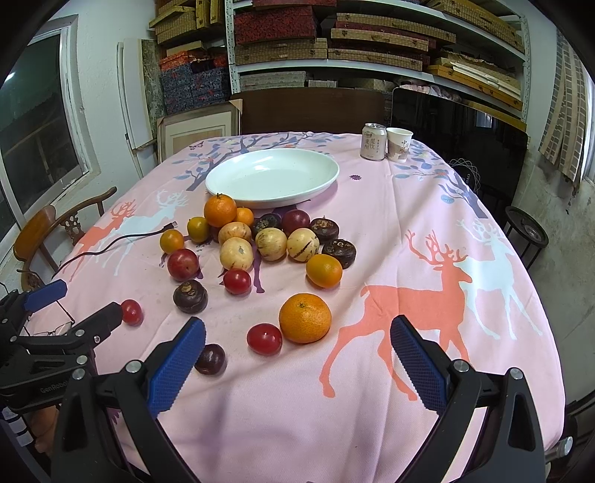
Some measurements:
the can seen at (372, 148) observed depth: 51.2 cm
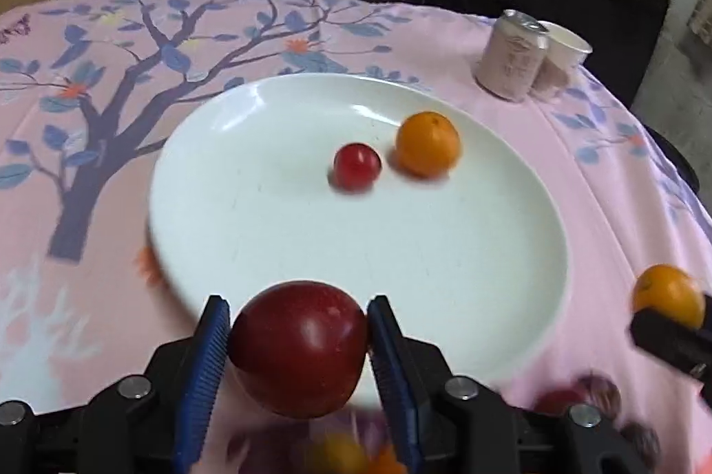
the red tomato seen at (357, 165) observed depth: 26.3 cm
